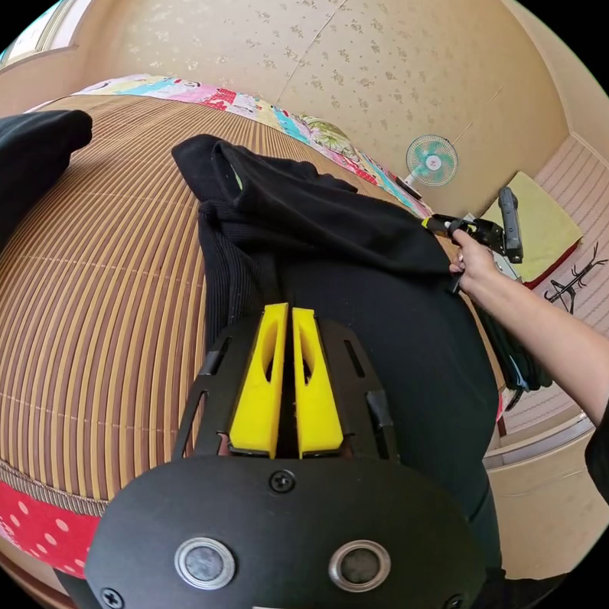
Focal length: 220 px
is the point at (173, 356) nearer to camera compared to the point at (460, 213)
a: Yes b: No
a: Yes
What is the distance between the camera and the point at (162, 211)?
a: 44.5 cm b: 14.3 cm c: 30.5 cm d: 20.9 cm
d: 20.9 cm
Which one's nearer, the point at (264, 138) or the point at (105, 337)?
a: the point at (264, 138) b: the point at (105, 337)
b: the point at (105, 337)
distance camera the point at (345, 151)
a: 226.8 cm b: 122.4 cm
b: 122.4 cm
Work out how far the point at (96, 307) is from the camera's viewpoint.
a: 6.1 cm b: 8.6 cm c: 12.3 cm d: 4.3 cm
c: 12.3 cm
